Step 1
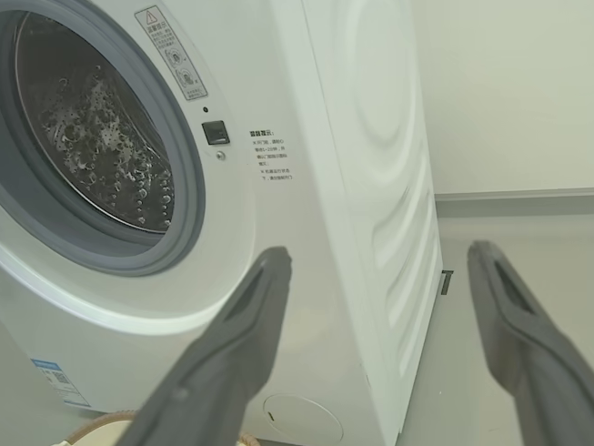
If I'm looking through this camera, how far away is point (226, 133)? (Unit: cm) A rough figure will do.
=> 43 cm
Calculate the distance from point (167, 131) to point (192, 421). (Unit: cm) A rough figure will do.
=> 41 cm
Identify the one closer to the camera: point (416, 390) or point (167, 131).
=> point (167, 131)
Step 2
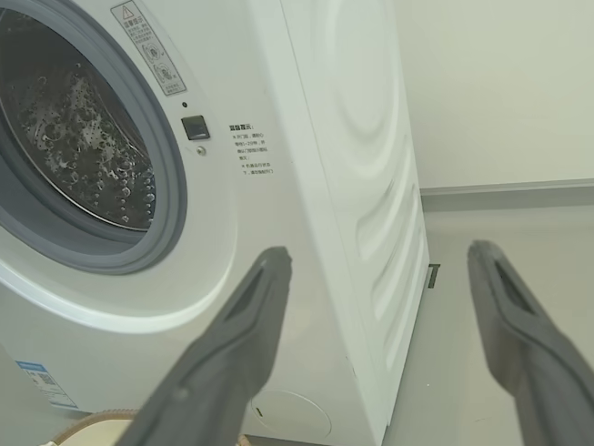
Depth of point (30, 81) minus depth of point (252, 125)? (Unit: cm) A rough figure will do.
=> 25 cm
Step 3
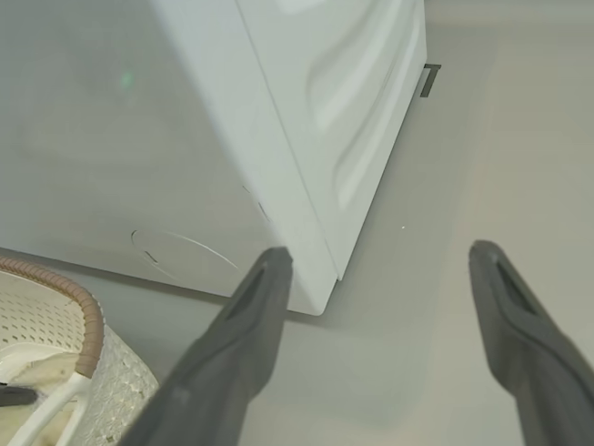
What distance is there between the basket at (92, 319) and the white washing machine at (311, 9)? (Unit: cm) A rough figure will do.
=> 26 cm
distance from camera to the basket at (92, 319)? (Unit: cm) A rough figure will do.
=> 33 cm
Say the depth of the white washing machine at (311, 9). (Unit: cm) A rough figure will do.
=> 31 cm
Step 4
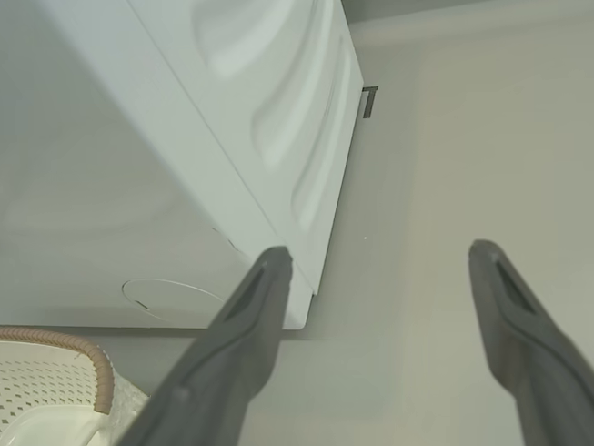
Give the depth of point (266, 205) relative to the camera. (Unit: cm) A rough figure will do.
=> 41 cm
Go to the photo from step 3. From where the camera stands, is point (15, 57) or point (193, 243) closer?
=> point (15, 57)
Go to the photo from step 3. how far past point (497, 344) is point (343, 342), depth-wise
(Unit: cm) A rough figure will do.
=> 35 cm
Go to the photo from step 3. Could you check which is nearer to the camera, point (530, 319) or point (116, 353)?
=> point (530, 319)
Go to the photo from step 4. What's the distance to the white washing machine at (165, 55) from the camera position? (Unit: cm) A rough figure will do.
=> 30 cm
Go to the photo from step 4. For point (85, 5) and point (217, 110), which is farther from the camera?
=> point (217, 110)
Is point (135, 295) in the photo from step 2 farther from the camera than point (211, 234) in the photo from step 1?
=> yes
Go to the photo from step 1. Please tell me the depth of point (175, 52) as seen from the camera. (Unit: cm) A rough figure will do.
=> 41 cm
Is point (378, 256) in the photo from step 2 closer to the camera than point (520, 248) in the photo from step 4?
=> no
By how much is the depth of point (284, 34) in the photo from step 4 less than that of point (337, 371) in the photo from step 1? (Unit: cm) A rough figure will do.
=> 8 cm
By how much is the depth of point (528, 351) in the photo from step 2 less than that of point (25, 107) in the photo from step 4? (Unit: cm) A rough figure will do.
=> 20 cm
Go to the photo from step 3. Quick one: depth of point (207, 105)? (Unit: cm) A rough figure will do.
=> 24 cm
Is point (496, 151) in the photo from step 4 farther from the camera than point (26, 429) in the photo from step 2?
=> no
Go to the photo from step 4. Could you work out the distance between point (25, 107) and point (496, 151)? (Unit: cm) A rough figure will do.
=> 51 cm
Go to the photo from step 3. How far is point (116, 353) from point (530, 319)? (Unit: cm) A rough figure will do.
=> 34 cm
